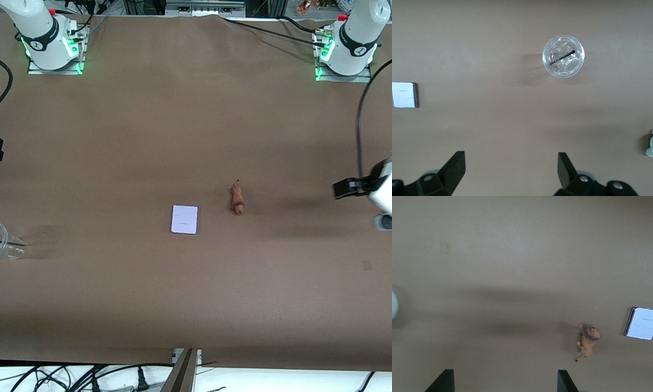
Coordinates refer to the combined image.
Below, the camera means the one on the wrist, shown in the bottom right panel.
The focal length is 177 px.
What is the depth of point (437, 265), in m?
0.42
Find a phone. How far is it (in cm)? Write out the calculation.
Location: (643, 323)
Edge pixels: (638, 338), (647, 308)
Size in the image = sqrt((647 - 638)^2 + (338 - 308)^2) = 31 px
Real size ≈ 8.7 cm
Depth = focal length * real size / size in the image = 177 * 8.7 / 31 = 49.7 cm
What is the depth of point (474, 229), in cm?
40.7
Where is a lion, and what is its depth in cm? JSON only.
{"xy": [588, 341], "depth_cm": 44.2}
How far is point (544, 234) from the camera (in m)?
0.42
